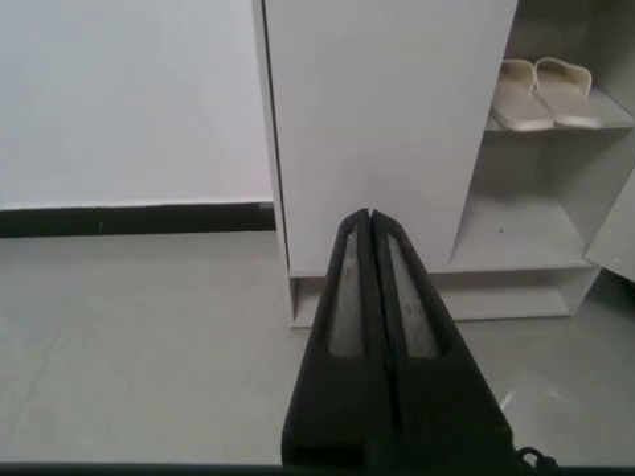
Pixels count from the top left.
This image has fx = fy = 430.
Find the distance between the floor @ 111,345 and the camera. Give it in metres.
It's about 0.744 m away.
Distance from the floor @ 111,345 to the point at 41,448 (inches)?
They're about 6.7 in apart.
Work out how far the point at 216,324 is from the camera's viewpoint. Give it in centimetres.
About 76.7 cm.
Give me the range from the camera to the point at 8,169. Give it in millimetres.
Depth: 828 mm.
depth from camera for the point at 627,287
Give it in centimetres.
The depth is 81.9 cm.
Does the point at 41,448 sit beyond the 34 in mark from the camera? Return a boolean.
false
